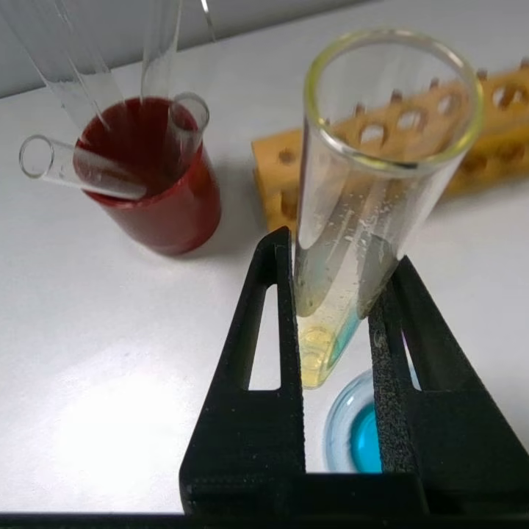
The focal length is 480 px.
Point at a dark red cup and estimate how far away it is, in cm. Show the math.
Pixel: (167, 221)
Edge pixels: (103, 115), (201, 244)
Size in pixels = sqrt((201 - 103)**2 + (244 - 115)**2) = 162 px
Real size ~ 10.9 cm
Depth = focal length * real size / size in pixels = 480 * 10.9 / 162 = 32.3 cm
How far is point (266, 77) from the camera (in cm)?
41.8
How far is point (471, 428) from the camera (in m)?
0.074
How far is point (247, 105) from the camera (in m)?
0.409
